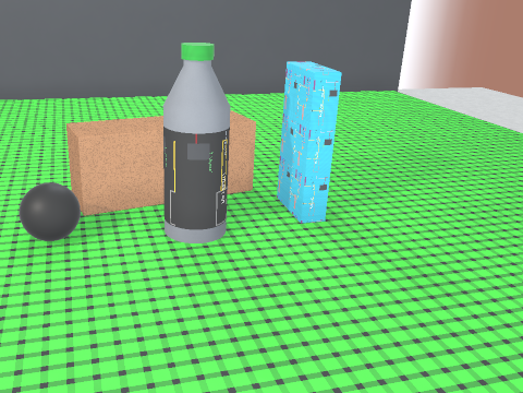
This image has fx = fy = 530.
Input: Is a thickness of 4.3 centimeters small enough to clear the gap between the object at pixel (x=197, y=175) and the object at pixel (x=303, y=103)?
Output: Yep.
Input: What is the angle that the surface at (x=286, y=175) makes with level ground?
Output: Around 90 deg.
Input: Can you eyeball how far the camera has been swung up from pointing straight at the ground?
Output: Around 68 deg.
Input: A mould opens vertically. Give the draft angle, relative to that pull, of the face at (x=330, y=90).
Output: Around 0 deg.
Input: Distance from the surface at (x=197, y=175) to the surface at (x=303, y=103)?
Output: Around 14.0 centimeters.
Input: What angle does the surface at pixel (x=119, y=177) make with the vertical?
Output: Around 0 deg.
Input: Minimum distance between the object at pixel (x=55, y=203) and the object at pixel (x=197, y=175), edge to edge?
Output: Around 8.2 centimeters.
